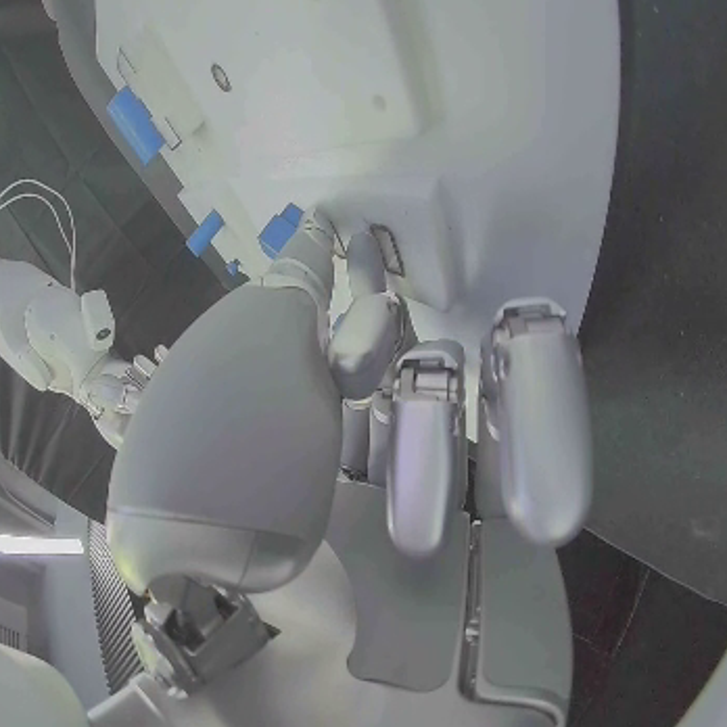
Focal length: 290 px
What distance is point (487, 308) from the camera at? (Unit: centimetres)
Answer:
11.9 cm
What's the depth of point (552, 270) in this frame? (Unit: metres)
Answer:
0.084 m
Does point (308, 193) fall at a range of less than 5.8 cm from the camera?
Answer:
No
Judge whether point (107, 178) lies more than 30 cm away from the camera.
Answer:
Yes
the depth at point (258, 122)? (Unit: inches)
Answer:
4.1 in
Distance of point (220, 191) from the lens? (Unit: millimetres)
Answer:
189 mm
